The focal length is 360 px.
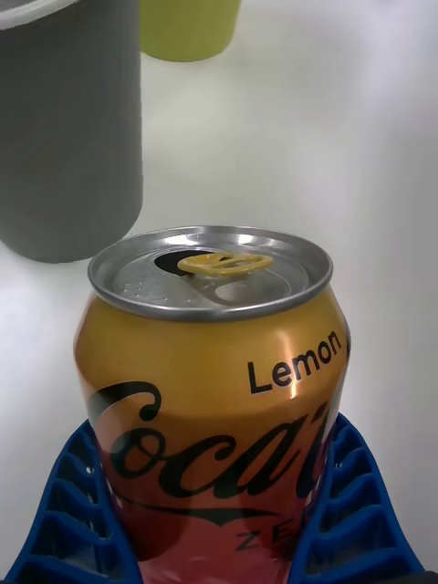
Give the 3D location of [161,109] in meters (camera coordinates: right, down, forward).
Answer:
(-0.069, -0.229, 0.442)

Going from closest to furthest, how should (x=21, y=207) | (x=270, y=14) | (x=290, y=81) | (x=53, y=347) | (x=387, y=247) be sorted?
1. (x=21, y=207)
2. (x=53, y=347)
3. (x=387, y=247)
4. (x=290, y=81)
5. (x=270, y=14)

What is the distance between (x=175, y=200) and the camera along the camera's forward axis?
392 mm

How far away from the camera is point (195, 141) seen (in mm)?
427

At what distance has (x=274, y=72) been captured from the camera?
0.49 m

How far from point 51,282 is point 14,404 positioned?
4.44 inches

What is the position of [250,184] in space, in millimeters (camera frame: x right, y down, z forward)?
(38, -125, 410)

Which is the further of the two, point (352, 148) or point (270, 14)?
point (270, 14)

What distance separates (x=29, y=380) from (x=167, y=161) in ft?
0.89

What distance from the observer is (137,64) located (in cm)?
23.5

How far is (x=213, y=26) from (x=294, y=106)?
5.58 inches

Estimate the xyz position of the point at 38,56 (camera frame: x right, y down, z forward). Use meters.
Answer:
(-0.079, -0.106, 0.158)

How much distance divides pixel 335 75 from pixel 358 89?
0.127ft

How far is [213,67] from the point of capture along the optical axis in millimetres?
479

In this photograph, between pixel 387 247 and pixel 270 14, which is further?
pixel 270 14

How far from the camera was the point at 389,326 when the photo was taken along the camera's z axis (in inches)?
14.18

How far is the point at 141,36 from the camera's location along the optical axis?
45.0 cm

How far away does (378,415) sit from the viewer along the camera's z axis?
325 mm

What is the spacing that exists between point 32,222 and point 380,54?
546mm

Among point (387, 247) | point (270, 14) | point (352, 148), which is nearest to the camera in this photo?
point (387, 247)

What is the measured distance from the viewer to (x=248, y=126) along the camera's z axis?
17.51 inches

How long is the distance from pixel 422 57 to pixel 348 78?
0.454 ft

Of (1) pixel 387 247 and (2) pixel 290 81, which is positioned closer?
(1) pixel 387 247
